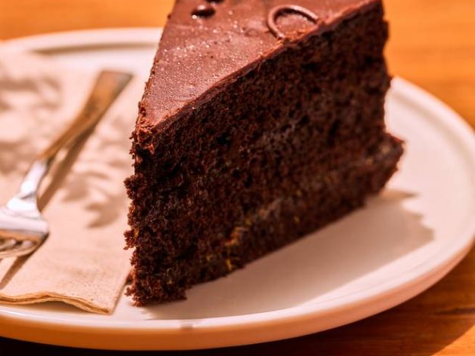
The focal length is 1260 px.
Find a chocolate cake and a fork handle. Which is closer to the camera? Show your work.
Chocolate cake: at (256, 122), depth ≈ 42.8 cm
Fork handle: at (76, 127), depth ≈ 48.5 cm
Comparison: 42.8 < 48.5
Closer: chocolate cake
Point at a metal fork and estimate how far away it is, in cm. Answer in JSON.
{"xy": [23, 206], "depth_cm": 43.3}
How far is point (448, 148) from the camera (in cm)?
46.6
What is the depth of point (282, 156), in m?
0.443
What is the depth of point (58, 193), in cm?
44.9
